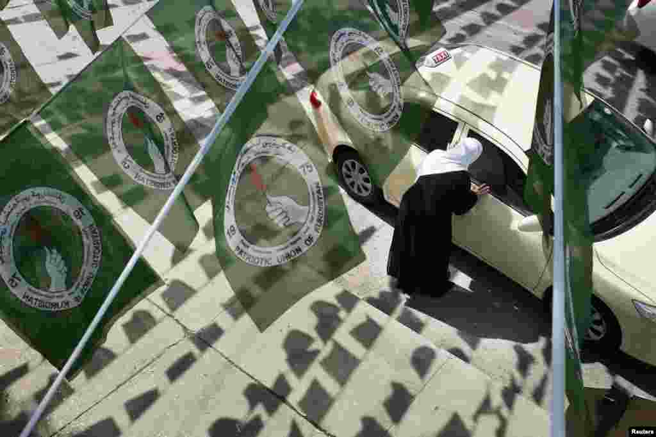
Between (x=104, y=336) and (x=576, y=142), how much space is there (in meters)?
3.15

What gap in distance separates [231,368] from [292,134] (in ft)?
8.32

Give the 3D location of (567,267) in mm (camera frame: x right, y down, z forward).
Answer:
(1197, 245, 2902)

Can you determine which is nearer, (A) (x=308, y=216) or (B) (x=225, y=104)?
(A) (x=308, y=216)

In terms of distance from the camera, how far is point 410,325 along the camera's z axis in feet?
18.2

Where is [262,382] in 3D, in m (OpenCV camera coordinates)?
(-0.57, 1.41, 5.02)

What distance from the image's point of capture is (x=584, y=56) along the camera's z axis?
217 inches

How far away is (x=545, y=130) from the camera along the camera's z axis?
352cm

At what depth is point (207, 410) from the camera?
4816 millimetres

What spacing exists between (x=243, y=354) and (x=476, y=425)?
209 cm

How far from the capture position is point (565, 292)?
2914mm

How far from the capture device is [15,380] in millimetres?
5008

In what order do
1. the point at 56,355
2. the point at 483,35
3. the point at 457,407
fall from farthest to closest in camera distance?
the point at 483,35 > the point at 457,407 > the point at 56,355

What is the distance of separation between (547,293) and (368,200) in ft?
7.38

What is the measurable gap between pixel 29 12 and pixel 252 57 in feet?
25.5

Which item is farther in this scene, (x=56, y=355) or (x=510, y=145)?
(x=510, y=145)

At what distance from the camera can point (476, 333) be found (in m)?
5.45

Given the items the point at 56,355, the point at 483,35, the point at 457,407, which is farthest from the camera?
the point at 483,35

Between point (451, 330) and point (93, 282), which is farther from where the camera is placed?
point (451, 330)

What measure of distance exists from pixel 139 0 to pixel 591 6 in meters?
8.53

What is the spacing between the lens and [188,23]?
445 cm

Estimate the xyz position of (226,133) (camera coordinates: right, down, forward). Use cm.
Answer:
(-56, -47, 322)

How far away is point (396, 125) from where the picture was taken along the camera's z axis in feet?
13.5
